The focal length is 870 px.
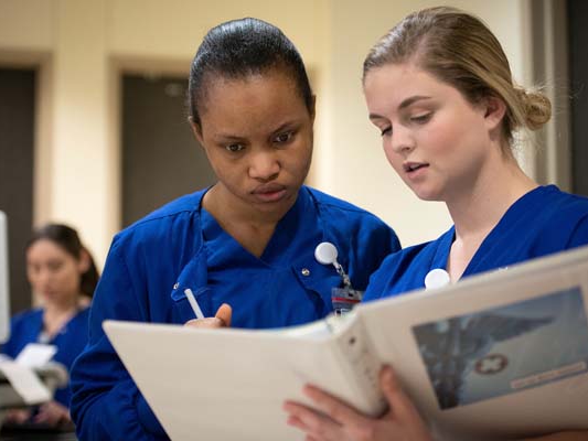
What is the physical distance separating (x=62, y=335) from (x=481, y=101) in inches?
126

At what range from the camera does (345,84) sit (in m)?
3.37

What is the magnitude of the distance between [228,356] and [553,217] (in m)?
0.43

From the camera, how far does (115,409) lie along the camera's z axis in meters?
1.33

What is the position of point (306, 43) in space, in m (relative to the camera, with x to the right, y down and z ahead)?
(0.07, -1.00, 4.94)

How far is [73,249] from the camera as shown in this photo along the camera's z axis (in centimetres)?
410

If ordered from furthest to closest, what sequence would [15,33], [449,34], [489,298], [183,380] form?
[15,33]
[449,34]
[183,380]
[489,298]

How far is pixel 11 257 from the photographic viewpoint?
198 inches

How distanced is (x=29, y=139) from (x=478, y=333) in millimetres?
4489

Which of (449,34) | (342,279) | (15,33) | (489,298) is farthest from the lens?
(15,33)

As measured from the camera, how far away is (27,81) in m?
4.94

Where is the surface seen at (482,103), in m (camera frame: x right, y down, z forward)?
(0.25, -0.15, 1.14)

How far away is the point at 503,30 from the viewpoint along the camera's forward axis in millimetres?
2639

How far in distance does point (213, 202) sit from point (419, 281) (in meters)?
0.41

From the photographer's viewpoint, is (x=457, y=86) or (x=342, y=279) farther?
(x=342, y=279)

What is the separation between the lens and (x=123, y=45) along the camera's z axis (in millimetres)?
4810

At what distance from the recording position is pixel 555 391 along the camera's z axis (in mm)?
899

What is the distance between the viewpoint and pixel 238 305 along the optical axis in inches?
53.7

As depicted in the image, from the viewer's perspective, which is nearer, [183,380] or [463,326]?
[463,326]

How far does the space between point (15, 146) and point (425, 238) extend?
287 cm

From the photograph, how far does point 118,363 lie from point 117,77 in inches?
146

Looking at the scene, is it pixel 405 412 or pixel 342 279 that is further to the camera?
pixel 342 279

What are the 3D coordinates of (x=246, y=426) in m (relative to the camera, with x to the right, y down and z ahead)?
(-0.06, 0.24, 1.02)
